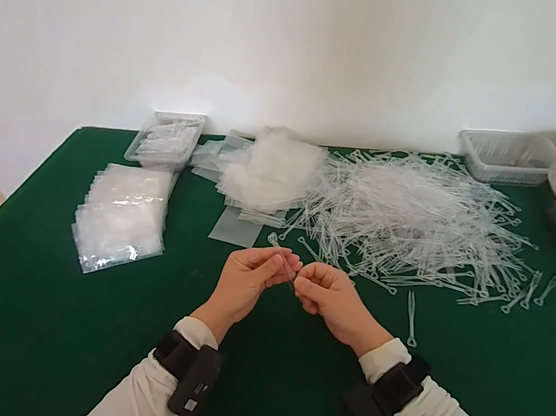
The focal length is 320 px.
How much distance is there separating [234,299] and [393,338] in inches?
7.91

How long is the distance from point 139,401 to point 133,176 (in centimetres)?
38.4

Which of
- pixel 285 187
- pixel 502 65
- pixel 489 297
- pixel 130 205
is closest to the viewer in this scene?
pixel 489 297

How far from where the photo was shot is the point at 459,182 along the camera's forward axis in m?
0.644

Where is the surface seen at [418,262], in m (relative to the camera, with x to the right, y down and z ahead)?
(0.231, 0.089, 0.524)

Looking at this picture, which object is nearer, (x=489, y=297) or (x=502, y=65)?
(x=489, y=297)

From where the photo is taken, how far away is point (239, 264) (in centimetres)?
43.0

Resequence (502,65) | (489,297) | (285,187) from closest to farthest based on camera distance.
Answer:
(489,297) < (285,187) < (502,65)

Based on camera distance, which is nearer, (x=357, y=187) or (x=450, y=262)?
(x=450, y=262)

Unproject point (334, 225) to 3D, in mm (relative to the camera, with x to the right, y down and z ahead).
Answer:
(101, 30, 574)

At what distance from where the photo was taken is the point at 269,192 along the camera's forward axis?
62.9 centimetres

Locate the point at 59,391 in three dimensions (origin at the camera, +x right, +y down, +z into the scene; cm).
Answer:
(-44.7, 37.6, 67.5)

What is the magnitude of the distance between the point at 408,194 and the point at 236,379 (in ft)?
1.358

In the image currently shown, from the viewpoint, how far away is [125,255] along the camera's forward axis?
538mm

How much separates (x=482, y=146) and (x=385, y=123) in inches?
8.53

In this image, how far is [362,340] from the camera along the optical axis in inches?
15.38

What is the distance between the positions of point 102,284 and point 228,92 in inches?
22.81

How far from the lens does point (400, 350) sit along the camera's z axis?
1.234ft

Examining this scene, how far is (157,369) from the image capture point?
0.359 metres

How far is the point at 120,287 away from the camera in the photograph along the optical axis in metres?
0.762

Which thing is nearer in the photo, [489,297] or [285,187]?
[489,297]

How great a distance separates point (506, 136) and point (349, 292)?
0.556 metres

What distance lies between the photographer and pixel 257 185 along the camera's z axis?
636 millimetres
